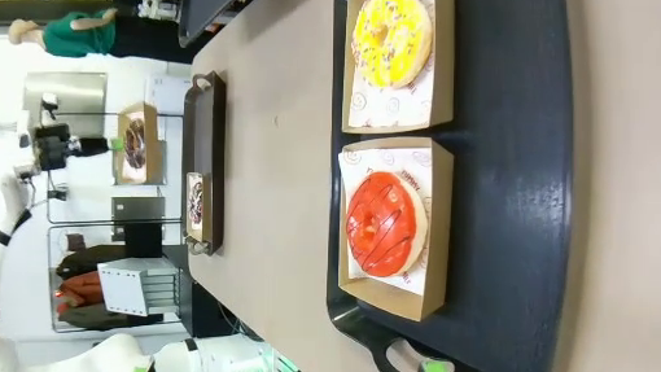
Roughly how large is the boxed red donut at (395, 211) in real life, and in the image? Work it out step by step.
Physical span ≈ 15.2 cm
Edges: (395, 138), (395, 314)
Span in pixels = 314 - 138 = 176 px
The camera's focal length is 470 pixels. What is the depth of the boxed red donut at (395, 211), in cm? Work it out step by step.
Depth = focal length × physical span / span in pixels = 470 × 15.2 / 176 = 40.6 cm
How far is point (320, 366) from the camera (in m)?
0.598
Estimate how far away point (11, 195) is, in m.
0.798
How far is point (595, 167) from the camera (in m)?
0.247
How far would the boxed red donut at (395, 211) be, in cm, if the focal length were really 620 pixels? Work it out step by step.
Depth = focal length × physical span / span in pixels = 620 × 15.2 / 176 = 53.5 cm
